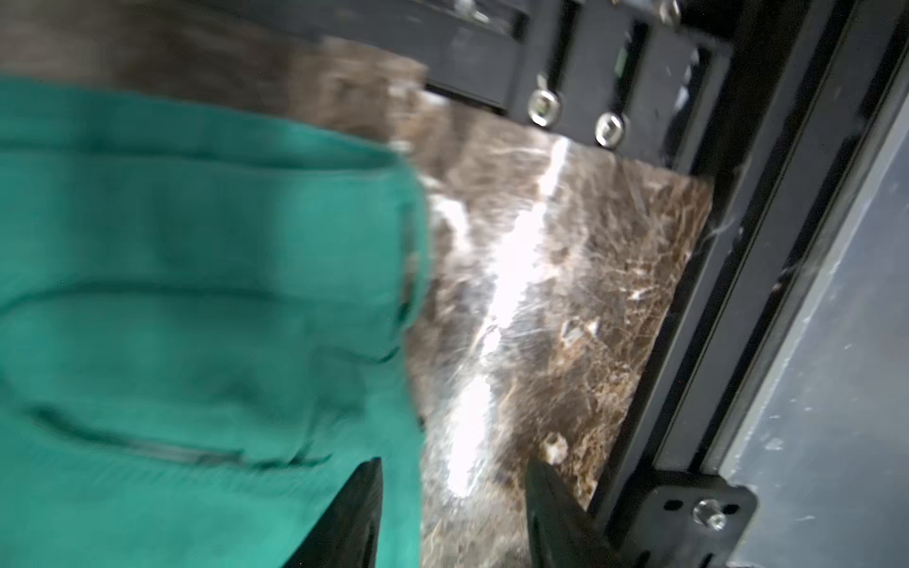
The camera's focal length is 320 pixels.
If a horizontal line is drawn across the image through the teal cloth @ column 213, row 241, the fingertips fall below it.
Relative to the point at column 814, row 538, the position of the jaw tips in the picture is higher.
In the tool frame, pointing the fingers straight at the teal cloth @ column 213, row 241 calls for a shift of 7.4 centimeters to the left and 5.6 centimeters up.
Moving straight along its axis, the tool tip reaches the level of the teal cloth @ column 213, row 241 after 3.0 centimeters.
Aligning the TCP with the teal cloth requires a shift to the left.
